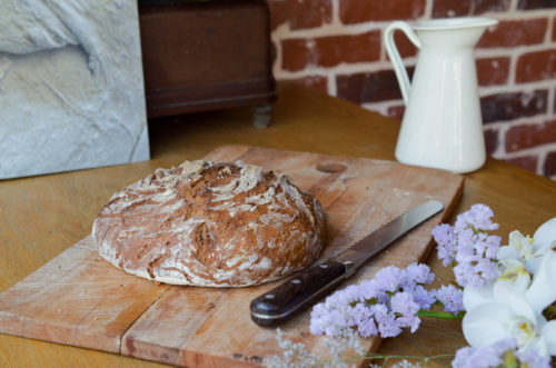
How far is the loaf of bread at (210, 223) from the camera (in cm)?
70.0
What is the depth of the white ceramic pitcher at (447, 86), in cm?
100.8
